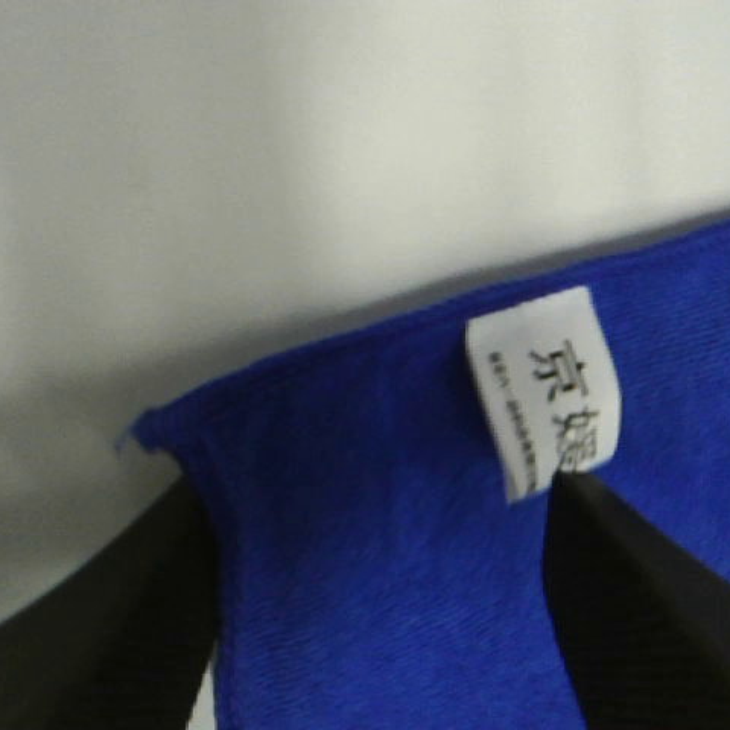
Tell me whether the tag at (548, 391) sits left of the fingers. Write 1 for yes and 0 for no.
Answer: 0
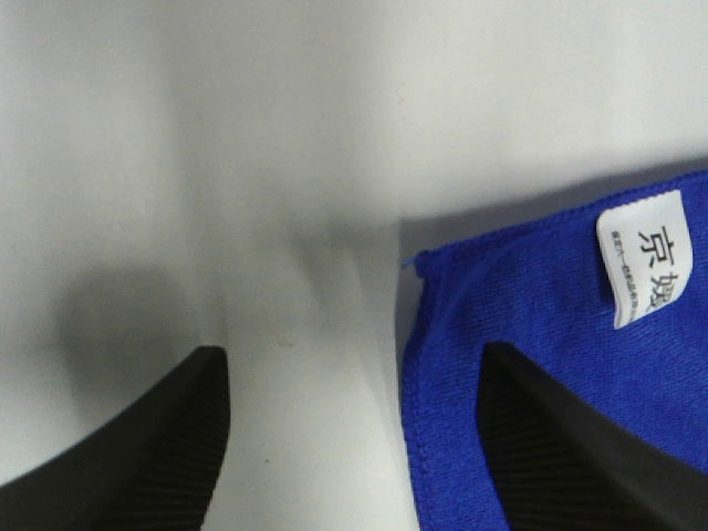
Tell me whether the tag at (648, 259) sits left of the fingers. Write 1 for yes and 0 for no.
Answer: 0
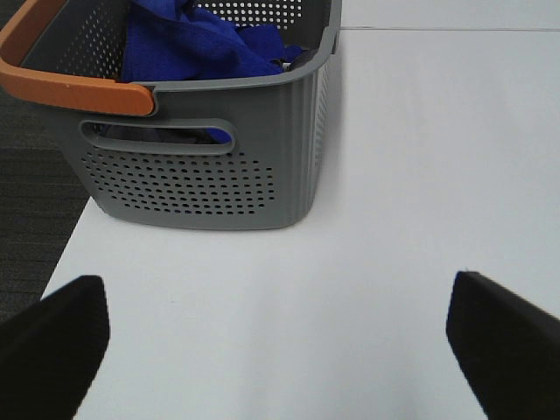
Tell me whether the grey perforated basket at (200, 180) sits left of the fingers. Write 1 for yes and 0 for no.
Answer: 1
